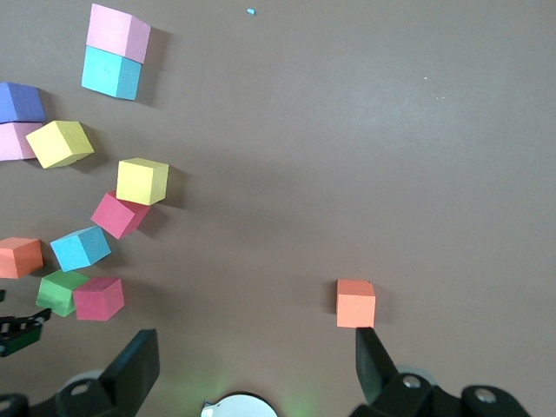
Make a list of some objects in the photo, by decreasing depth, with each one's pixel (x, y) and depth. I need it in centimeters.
green cube: [56, 288], 61.2 cm
orange cube: [19, 257], 61.1 cm
pink cube: [99, 298], 60.3 cm
light blue cube: [81, 248], 58.3 cm
pink cube: [119, 218], 56.3 cm
pink cube: [14, 145], 55.7 cm
orange cube: [355, 306], 54.9 cm
yellow cube: [57, 143], 54.5 cm
yellow cube: [141, 181], 54.3 cm
light blue cube: [110, 74], 50.9 cm
pink cube: [117, 32], 49.2 cm

